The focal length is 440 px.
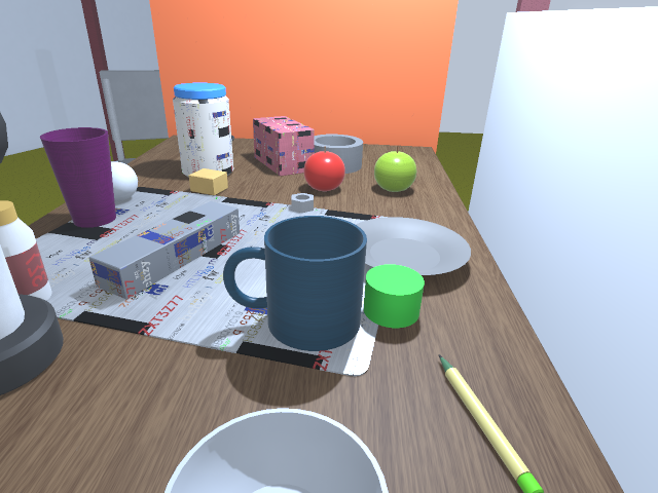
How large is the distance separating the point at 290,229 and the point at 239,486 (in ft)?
0.70

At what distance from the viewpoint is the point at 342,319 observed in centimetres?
36.5

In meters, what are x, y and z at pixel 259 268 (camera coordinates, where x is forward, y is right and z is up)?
(0.489, -0.078, -0.025)

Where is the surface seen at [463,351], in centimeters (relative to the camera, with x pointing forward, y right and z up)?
(37.8, 11.6, -9.1)

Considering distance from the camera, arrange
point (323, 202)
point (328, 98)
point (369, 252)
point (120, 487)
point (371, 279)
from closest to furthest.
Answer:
point (120, 487) → point (371, 279) → point (369, 252) → point (323, 202) → point (328, 98)

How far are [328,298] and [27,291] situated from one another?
28.4cm

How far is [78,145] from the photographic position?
1.680ft

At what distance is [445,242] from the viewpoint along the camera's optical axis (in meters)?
0.54

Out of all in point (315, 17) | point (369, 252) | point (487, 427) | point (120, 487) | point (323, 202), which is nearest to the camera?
point (120, 487)

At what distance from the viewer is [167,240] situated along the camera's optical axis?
46.4 centimetres

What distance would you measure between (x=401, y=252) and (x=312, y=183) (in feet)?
0.75

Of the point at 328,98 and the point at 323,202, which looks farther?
the point at 328,98

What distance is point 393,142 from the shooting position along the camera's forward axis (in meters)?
0.99

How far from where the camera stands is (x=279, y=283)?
1.155ft

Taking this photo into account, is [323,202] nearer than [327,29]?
Yes

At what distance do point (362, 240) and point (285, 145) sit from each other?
431 mm

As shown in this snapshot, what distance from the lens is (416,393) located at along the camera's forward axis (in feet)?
1.10

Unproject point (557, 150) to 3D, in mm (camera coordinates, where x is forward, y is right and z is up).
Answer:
(625, 327, 138)

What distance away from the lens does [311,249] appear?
419mm

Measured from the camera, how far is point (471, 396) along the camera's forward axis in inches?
12.58

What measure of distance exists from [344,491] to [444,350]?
0.17m

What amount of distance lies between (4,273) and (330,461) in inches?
10.58
